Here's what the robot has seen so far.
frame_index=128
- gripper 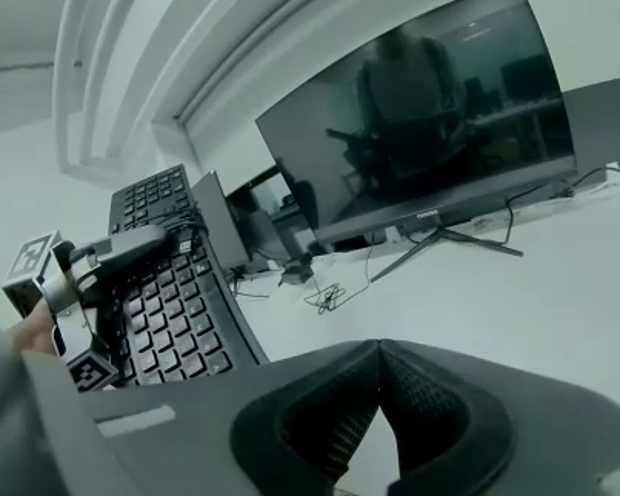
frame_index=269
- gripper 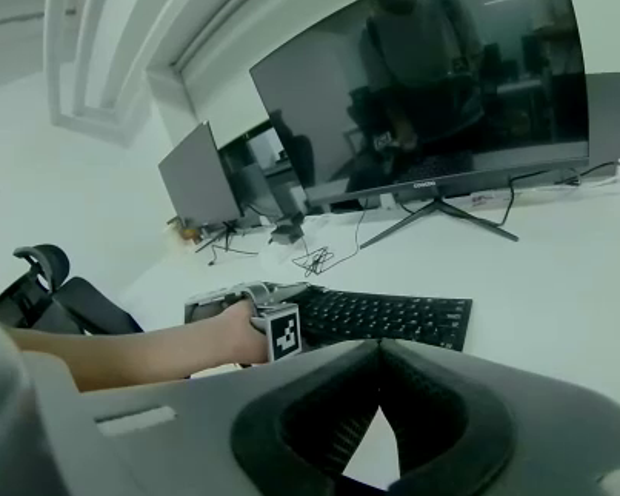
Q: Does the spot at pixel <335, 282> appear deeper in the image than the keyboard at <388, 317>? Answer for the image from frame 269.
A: Yes.
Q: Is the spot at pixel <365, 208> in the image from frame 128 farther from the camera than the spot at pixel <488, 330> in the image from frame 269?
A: Yes.
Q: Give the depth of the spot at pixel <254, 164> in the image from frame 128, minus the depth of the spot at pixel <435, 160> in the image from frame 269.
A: 88.1 cm.
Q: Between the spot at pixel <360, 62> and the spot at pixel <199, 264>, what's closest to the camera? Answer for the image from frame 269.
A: The spot at pixel <360, 62>.
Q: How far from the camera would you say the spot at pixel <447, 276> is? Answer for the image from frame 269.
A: 34.5 cm.
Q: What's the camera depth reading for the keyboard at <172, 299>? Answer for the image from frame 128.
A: 23.8 cm.
